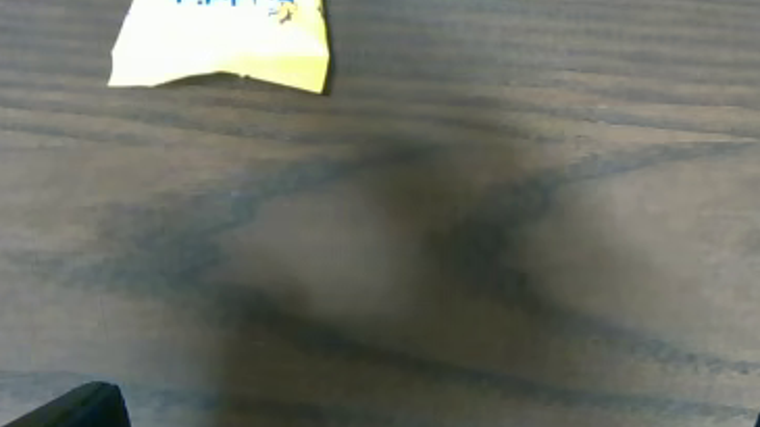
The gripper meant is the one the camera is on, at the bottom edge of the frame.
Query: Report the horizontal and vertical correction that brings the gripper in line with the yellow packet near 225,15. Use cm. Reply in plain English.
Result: 6.4 cm to the left and 2.7 cm up in the tool frame.
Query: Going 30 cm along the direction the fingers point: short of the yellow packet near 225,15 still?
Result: no
